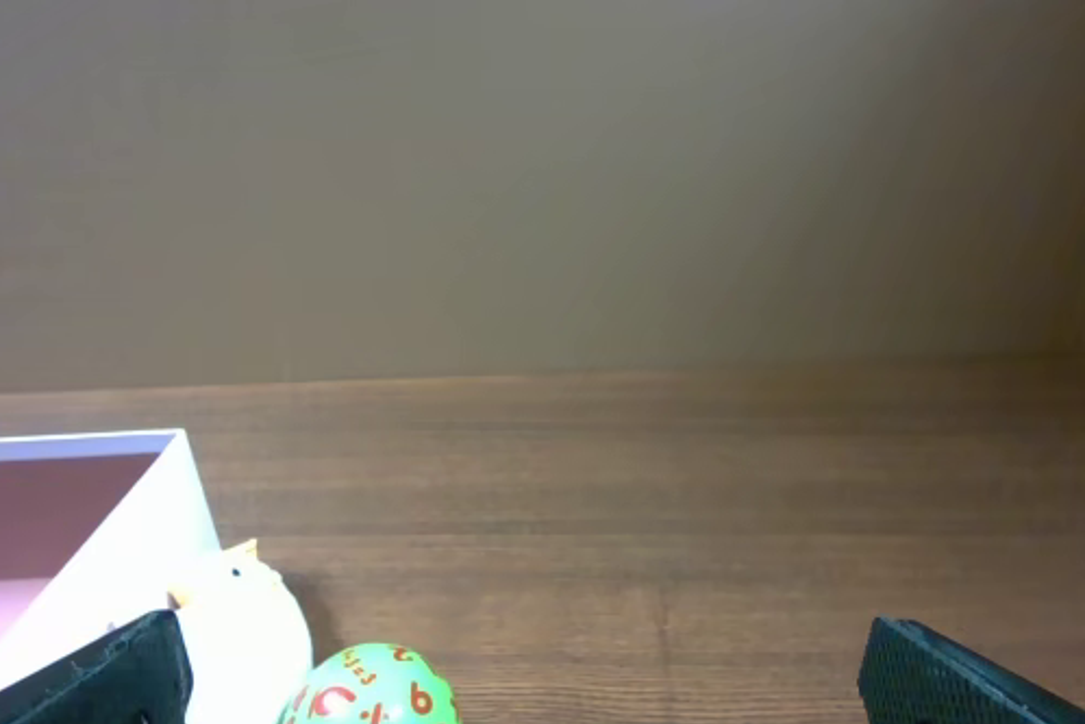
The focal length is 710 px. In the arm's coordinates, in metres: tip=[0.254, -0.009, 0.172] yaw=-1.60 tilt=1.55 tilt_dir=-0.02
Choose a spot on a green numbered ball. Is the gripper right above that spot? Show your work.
Green numbered ball: pixel (370, 718)
Spot straight below the gripper: below the image
Offset right in the image ≈ -0.064 m
Offset up in the image ≈ 0.094 m
Image right, in the arm's axes = (cos(yaw), sin(yaw)) = (cos(-1.60), sin(-1.60)) = (-0.029, -1.000)
Image up, in the arm's axes = (-sin(yaw), cos(yaw)) = (1.000, -0.029)
Move = offset right · image right + offset up · image up = -0.064 · (-0.029, -1.000) + 0.094 · (1.000, -0.029) = (0.096, 0.061) m
Goal = tip + move = (0.254, -0.009) + (0.096, 0.061) = (0.350, 0.052) m
Distance to move = √(0.096² + 0.061²) = 0.114 m
Lined up (within 0.02 m)? 0.114 ≥ 0.02, so no
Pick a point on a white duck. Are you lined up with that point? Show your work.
White duck: pixel (238, 651)
Spot straight below the gripper: below the image
Offset right in the image ≈ -0.124 m
Offset up in the image ≈ 0.128 m
Image right, in the arm's axes = (cos(yaw), sin(yaw)) = (cos(-1.60), sin(-1.60)) = (-0.029, -1.000)
Image up, in the arm's axes = (-sin(yaw), cos(yaw)) = (1.000, -0.029)
Move = offset right · image right + offset up · image up = -0.124 · (-0.029, -1.000) + 0.128 · (1.000, -0.029) = (0.132, 0.120) m
Goal = tip + move = (0.254, -0.009) + (0.132, 0.120) = (0.386, 0.111) m
Distance to move = √(0.132² + 0.120²) = 0.178 m
Lined up (within 0.02 m)? 0.178 ≥ 0.02, so no
